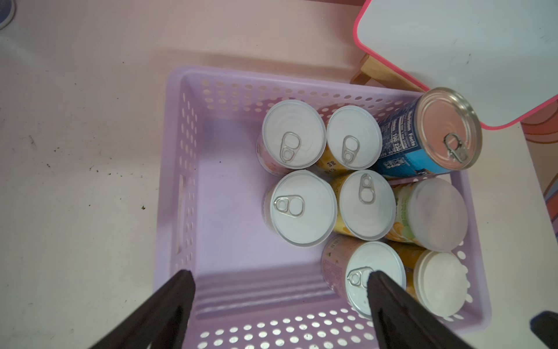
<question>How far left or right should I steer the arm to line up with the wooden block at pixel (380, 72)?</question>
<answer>right by 0.140 m</answer>
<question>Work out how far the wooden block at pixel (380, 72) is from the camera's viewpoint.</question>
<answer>roughly 0.270 m</answer>
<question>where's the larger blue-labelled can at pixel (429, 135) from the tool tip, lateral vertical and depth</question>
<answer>right by 0.151 m, up by 0.029 m, forward by 0.129 m</answer>
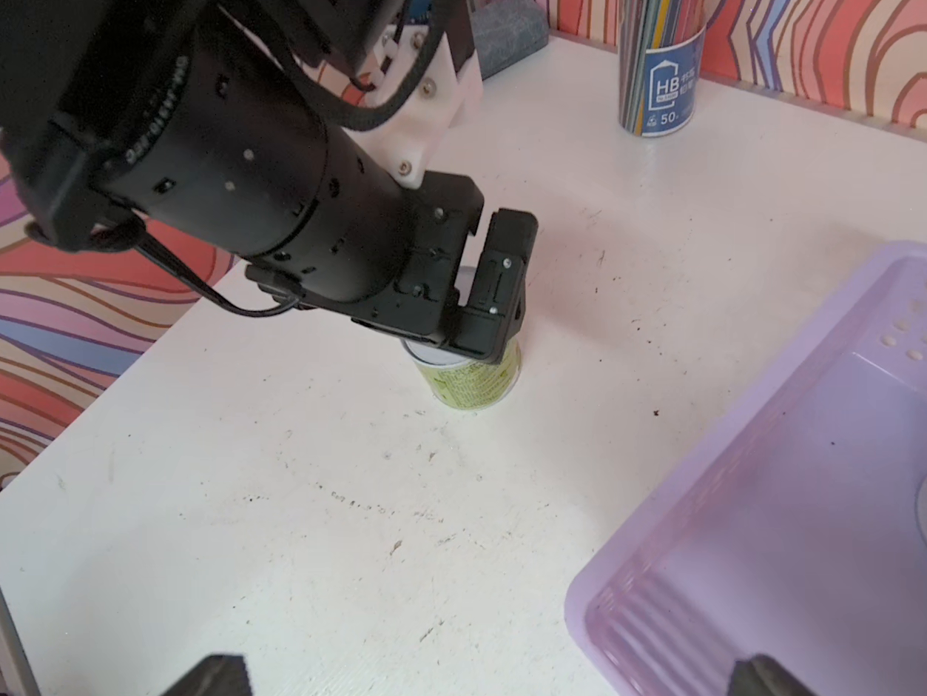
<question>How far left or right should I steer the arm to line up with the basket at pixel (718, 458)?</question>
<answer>right by 0.106 m</answer>
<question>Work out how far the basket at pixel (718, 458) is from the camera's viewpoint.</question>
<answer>roughly 0.241 m</answer>
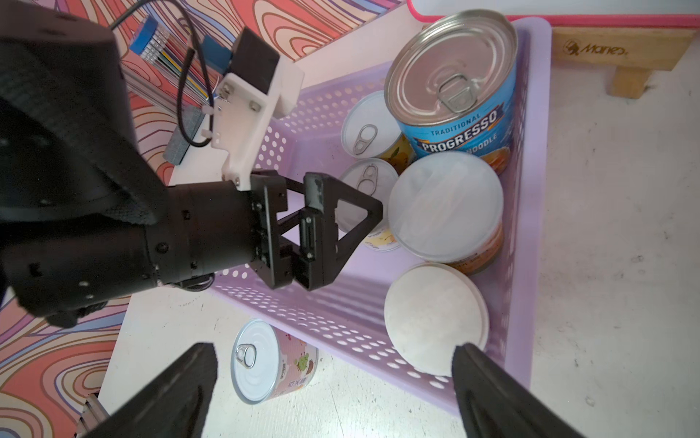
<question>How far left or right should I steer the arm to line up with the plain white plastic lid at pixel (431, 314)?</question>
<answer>right by 0.062 m</answer>
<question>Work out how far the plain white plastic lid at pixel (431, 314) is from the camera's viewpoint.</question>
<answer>roughly 0.167 m</answer>
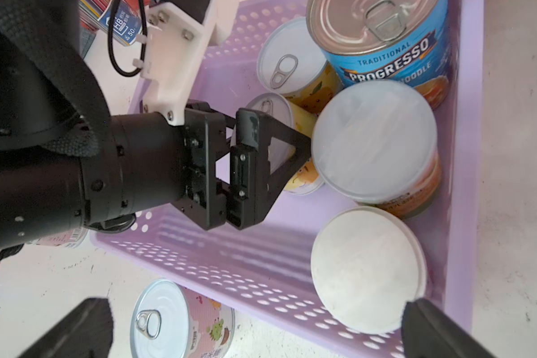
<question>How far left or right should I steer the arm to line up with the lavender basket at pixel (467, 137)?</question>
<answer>right by 0.113 m</answer>
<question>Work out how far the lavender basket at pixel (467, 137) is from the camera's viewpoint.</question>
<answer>roughly 0.167 m</answer>
